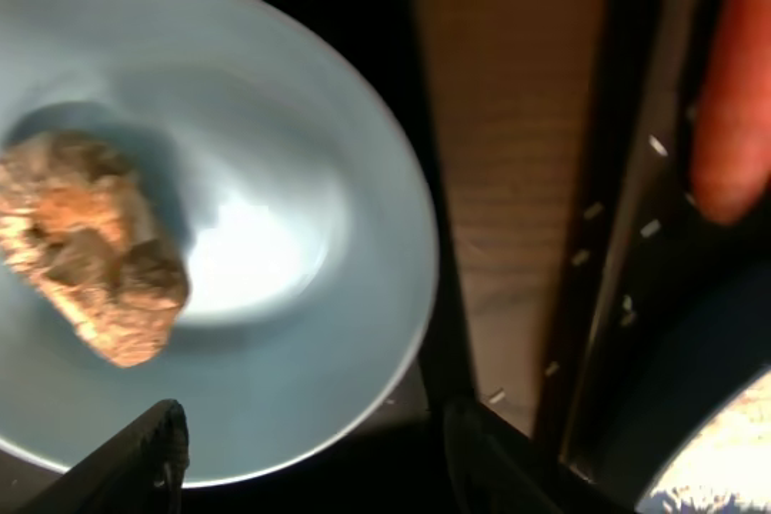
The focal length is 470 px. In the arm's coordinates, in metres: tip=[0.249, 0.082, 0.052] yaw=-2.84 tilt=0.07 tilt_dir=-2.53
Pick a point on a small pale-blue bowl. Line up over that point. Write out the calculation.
Small pale-blue bowl: pixel (286, 214)
Spot straight below the gripper: (303, 299)
Offset right in the picture ≈ -0.005 m
Offset up in the picture ≈ 0.025 m
Picture right, in the arm's axes = (cos(yaw), sin(yaw)) = (cos(-2.84), sin(-2.84)) = (-0.955, -0.297)
Picture up, in the arm's axes = (-sin(yaw), cos(yaw)) = (0.297, -0.955)
Move = offset right × picture right + offset up × picture up = -0.005 × (-0.955, -0.297) + 0.025 × (0.297, -0.955) = (0.012, -0.022) m
Goal = tip + move = (0.249, 0.082) + (0.012, -0.022) = (0.261, 0.060) m
Length of the move = √(0.012² + (-0.022)²) = 0.025 m
Lined up to begin with (within 0.02 m)? 0.025 ≥ 0.02, so no
